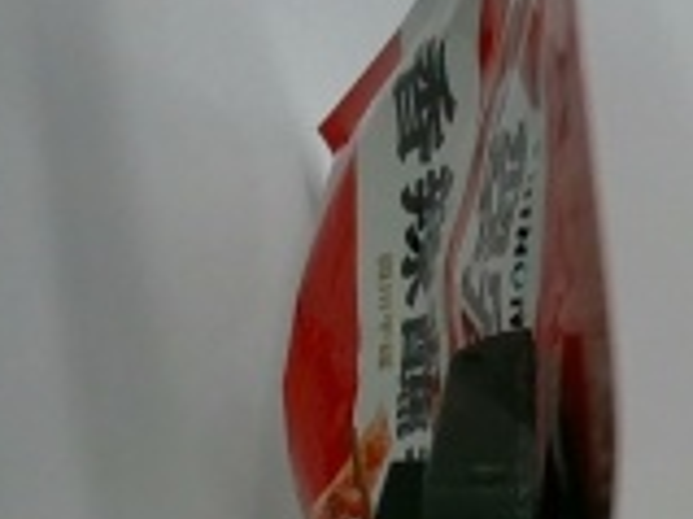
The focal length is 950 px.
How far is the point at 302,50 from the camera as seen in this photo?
1.103 feet

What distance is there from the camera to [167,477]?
27.8 centimetres

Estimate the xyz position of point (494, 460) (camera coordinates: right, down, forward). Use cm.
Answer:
(1.3, 1.7, 7.9)

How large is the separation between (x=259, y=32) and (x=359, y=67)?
0.034 metres

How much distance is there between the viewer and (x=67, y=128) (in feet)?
1.028

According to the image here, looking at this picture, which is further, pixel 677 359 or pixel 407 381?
pixel 677 359

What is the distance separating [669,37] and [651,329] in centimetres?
12.3

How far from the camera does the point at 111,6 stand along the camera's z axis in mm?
331

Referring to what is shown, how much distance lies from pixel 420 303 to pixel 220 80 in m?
0.175

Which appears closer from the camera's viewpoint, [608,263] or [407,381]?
[407,381]

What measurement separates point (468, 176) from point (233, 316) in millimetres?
158

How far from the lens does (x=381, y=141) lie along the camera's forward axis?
194 mm

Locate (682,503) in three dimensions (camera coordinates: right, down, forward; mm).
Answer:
(111, 81, 295)

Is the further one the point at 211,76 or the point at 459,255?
the point at 211,76

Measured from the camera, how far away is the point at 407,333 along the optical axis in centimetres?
17.8

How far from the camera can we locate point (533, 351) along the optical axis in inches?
4.19

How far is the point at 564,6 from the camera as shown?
101mm

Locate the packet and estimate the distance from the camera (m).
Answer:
(459, 176), 0.160 m
